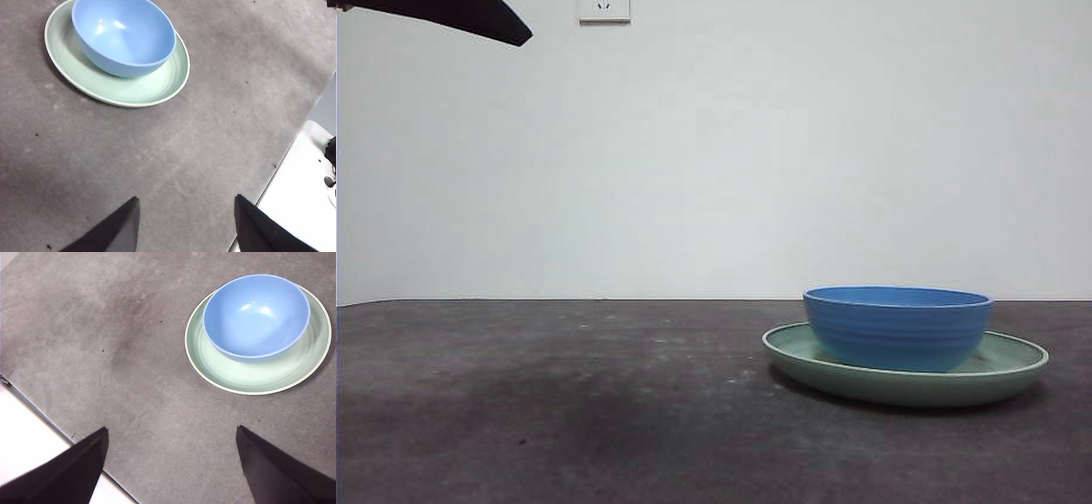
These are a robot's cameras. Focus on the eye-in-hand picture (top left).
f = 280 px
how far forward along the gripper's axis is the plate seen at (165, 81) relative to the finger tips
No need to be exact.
13in
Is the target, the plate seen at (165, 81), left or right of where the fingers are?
Left
